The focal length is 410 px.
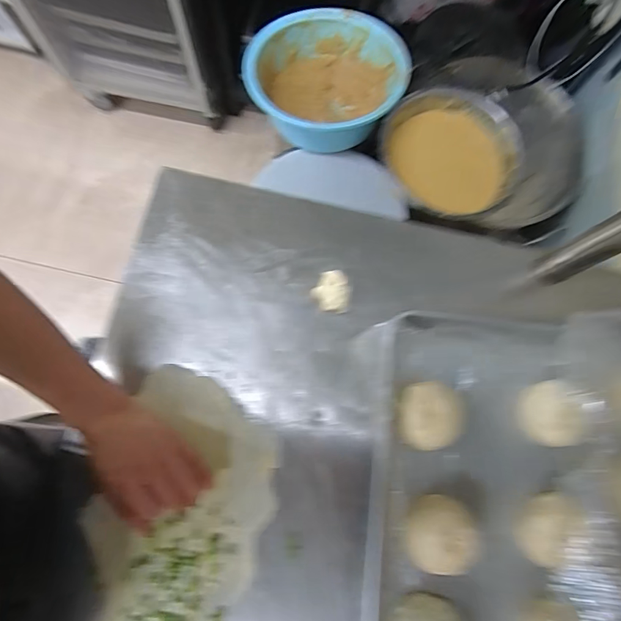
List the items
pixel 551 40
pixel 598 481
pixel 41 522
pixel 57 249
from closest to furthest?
pixel 41 522 → pixel 598 481 → pixel 551 40 → pixel 57 249

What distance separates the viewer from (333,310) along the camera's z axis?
48.9cm

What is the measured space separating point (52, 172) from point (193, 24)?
734 mm

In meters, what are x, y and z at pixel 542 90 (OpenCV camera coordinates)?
(0.571, -0.541, 1.005)

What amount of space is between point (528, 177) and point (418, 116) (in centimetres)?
31.5

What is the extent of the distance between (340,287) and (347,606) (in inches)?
13.29

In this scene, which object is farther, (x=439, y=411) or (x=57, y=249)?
(x=57, y=249)

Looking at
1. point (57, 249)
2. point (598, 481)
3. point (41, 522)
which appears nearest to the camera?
point (41, 522)

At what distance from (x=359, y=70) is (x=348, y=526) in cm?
103.7

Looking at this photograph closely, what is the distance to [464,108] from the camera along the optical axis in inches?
37.60

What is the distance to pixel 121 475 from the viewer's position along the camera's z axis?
0.365 metres

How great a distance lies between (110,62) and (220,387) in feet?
4.320

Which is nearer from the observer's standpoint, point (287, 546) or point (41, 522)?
point (41, 522)

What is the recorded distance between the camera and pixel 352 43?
1.041 meters

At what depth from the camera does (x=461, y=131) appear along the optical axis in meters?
1.003

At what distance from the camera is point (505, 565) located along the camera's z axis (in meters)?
0.444

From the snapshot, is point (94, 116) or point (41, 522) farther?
point (94, 116)

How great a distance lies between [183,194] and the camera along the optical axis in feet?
1.697

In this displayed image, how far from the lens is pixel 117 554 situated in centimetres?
42.1

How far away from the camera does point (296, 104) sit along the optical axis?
1093 mm

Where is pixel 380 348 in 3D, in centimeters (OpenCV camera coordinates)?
(7.7, 4.2, 44.8)

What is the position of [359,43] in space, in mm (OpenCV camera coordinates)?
(122, -660, 1010)

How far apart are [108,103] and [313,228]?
1.414 meters
